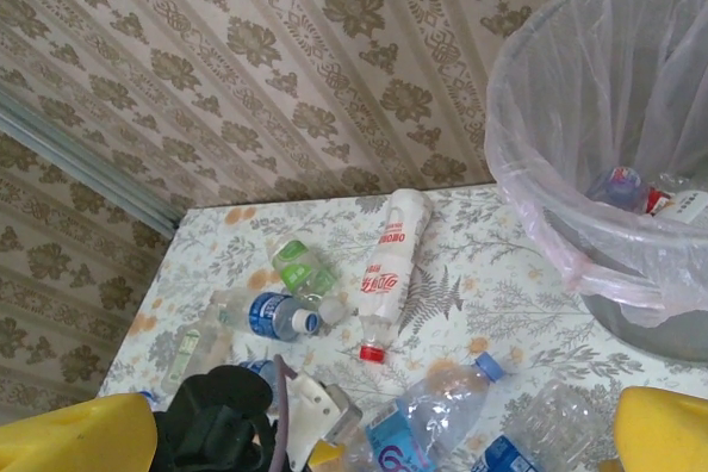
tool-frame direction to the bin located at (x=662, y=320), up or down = Down.
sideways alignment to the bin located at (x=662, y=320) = Right by 17.6 centimetres.
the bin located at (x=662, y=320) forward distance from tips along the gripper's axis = 16.7 centimetres.
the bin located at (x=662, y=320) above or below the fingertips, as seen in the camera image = Above.
